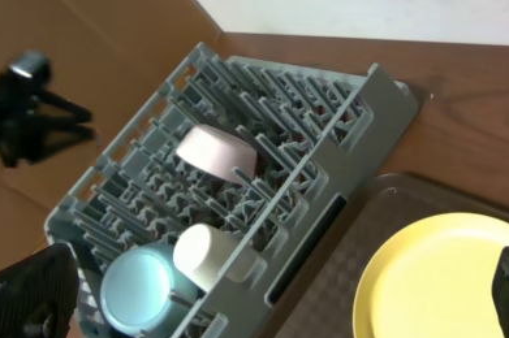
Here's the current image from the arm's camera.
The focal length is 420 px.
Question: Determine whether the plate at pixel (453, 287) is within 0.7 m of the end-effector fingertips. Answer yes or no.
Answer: Yes.

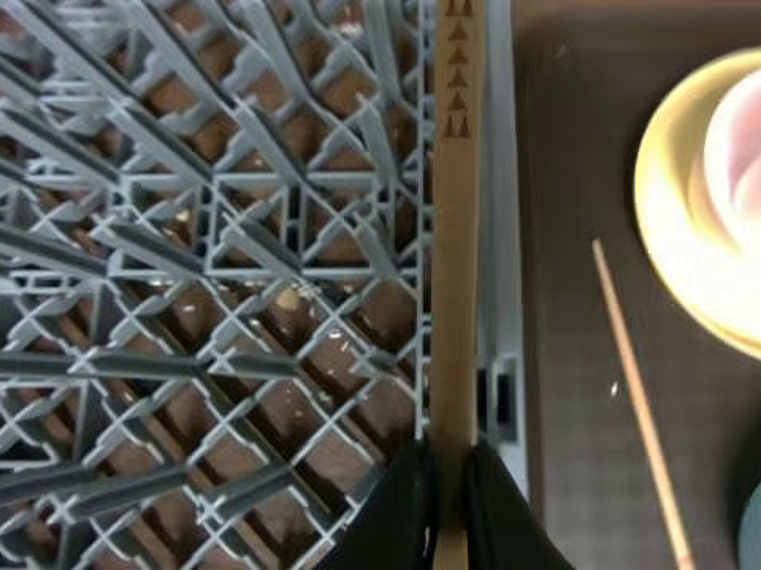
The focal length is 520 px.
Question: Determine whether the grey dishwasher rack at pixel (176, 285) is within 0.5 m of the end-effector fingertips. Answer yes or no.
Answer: Yes.

